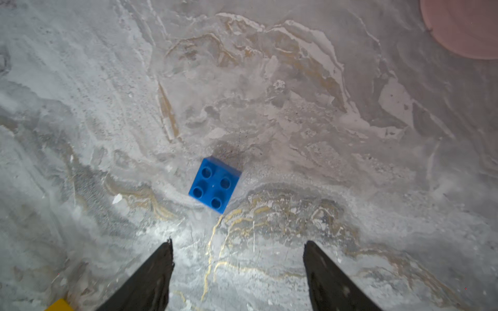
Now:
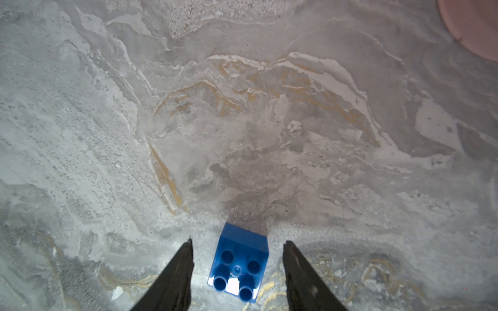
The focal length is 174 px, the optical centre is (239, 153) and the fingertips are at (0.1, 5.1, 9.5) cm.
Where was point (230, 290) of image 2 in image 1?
[204, 199]
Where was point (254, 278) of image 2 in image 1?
[224, 192]
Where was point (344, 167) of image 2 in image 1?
[313, 125]
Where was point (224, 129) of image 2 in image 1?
[221, 78]
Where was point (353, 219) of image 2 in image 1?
[313, 169]
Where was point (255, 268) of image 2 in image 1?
[226, 184]
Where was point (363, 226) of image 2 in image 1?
[320, 176]
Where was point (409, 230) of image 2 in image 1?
[356, 185]
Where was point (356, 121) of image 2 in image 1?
[330, 88]
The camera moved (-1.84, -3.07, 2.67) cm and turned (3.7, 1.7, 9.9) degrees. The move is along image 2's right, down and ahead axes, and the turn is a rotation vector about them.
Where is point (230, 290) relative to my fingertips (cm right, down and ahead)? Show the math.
Match in image 1: (204, 199)
Lens distortion: small
Corrected for the turn = (204, 199) rotated by (-3.7, -1.7, -9.9) degrees = (208, 217)
Shift in y = 217 - 290 = -73 px
Pixels from centre = 217 - 153 = 64 px
Depth = (focal length × move down - pixels from centre × move ahead) / shift = (174 × (-3.07) - 64 × 2.67) / (-73) = (-534.18 - 170.88) / (-73) = -705.06 / (-73) = 9.7 cm
Right of the camera ≈ -0.5 cm
Down from the camera ≈ 7.1 cm
Offset = (right, down, depth) - fingertips = (-0.5, 7.1, 9.7) - (0.1, 5.1, 9.5) = (-0.6, 2.0, 0.2) cm
Would the fingertips close on that exact spot? no
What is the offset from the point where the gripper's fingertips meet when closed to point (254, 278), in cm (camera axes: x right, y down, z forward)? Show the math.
Match in image 1: (224, 192)
Lens distortion: small
Corrected for the turn = (224, 192) rotated by (-3.7, -1.7, -9.9) degrees = (227, 207)
Shift in y = 207 - 278 = -71 px
Pixels from centre = 207 - 153 = 54 px
Depth = (focal length × move down - pixels from centre × move ahead) / shift = (174 × (-3.07) - 54 × 2.67) / (-71) = (-534.18 - 144.18) / (-71) = -678.36 / (-71) = 9.6 cm
Right of the camera ≈ 0.9 cm
Down from the camera ≈ 6.4 cm
Offset = (right, down, depth) - fingertips = (0.9, 6.4, 9.6) - (0.1, 5.1, 9.5) = (0.8, 1.3, 0.1) cm
Would the fingertips close on that exact spot? maybe
